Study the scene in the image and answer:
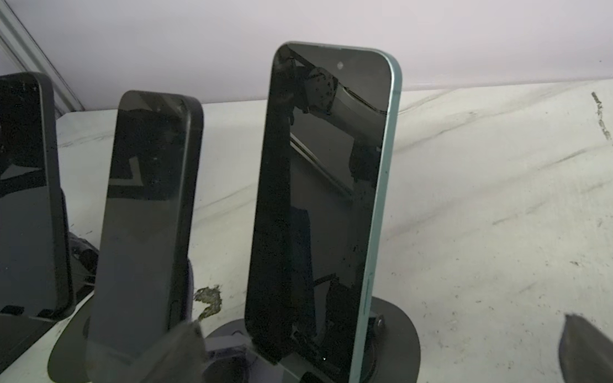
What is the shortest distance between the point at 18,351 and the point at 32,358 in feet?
0.05

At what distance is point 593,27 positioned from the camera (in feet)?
1.06

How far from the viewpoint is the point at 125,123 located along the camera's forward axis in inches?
8.59

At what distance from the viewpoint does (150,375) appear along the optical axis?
0.296 feet

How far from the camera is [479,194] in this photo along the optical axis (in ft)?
0.96

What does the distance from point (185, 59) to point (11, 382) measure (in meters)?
0.41

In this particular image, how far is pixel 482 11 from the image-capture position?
0.36 m

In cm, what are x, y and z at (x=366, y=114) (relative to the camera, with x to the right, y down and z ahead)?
(2.5, -3.0, 14.9)

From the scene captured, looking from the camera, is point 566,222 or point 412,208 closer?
point 566,222

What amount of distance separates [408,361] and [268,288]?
0.325 ft

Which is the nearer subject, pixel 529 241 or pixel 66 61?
pixel 529 241

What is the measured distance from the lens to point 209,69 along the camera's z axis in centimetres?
58.9

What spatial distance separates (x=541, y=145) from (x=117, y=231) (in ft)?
1.05

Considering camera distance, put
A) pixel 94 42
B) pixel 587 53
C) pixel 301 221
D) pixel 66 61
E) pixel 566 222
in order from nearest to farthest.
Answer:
pixel 301 221 < pixel 566 222 < pixel 587 53 < pixel 94 42 < pixel 66 61

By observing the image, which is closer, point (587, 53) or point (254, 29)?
point (587, 53)

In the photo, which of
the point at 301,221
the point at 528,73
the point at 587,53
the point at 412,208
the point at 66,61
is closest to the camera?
the point at 301,221

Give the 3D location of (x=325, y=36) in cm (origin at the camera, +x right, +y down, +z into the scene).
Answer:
(2.5, -18.9, 46.4)

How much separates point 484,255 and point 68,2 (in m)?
0.69

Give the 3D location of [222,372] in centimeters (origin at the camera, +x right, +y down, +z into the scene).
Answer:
(-4.8, 10.3, 26.9)

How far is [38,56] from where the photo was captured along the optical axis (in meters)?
0.72

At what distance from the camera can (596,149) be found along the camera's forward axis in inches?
10.85

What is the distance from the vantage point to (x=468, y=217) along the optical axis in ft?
0.93
